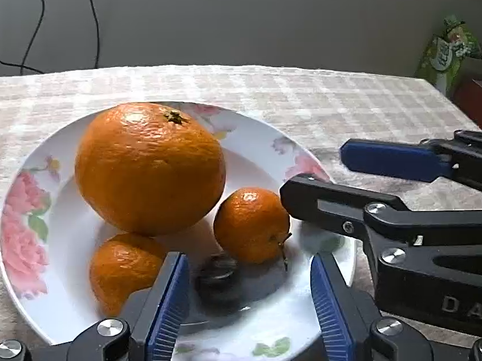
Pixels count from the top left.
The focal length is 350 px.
Operator: width check, the small orange fruit near (251, 227) vs 0.08 m: is it wider
Robot: No
Operator: If you measured straight from the big orange near (150, 170) to the small orange fruit near (251, 227) with a ruler, what would you get?
Robot: 0.053 m
Operator: Say the depth of the white flowered plate.
Robot: 0.148 m
Operator: Which of the big orange near (150, 170) and the small orange fruit near (251, 227) is at the greater distance from the camera?
Robot: The small orange fruit
